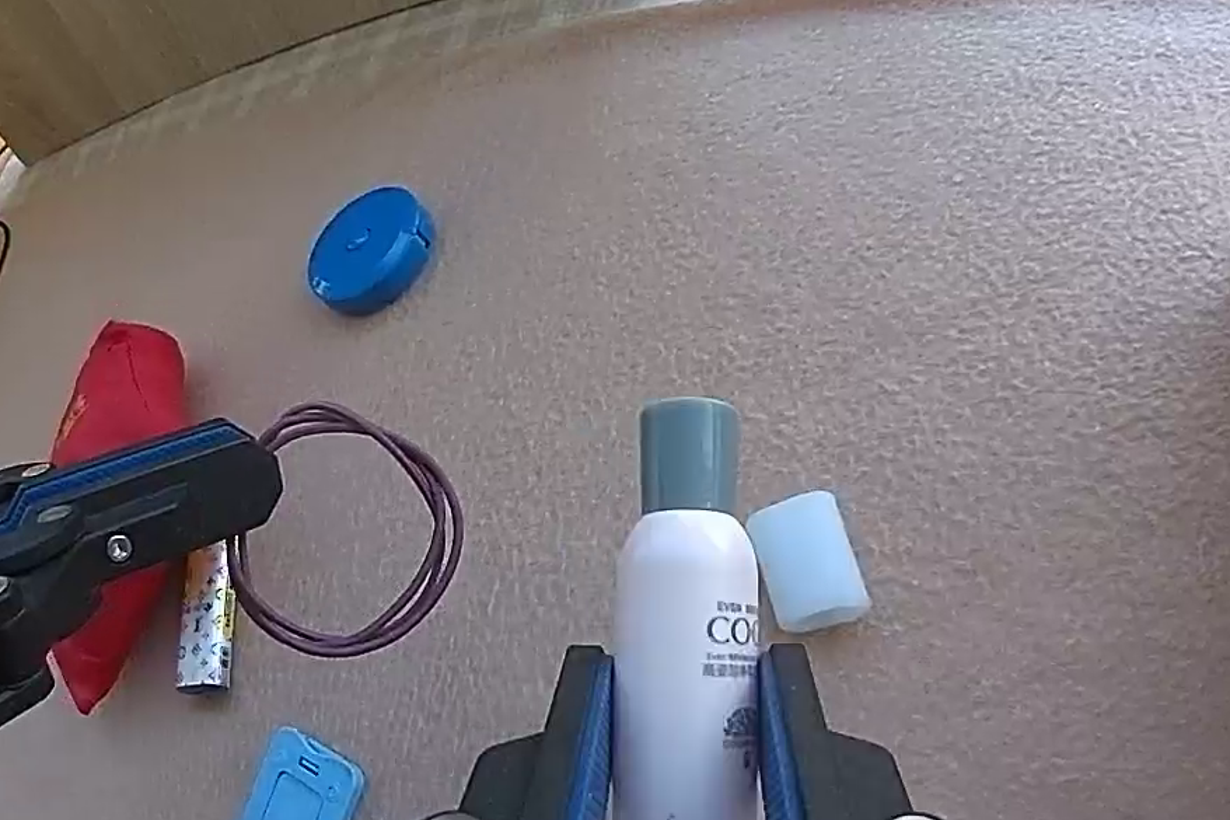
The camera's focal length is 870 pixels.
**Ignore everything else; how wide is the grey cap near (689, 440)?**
The physical width of the grey cap near (689, 440) comes out to 15 millimeters.

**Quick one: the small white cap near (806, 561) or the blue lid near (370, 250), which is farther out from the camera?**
In this photo, of the blue lid near (370, 250) and the small white cap near (806, 561), the more distant one is the blue lid.

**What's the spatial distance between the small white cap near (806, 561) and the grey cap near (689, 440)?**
As the crow flies, the small white cap near (806, 561) to the grey cap near (689, 440) is 75 millimeters.

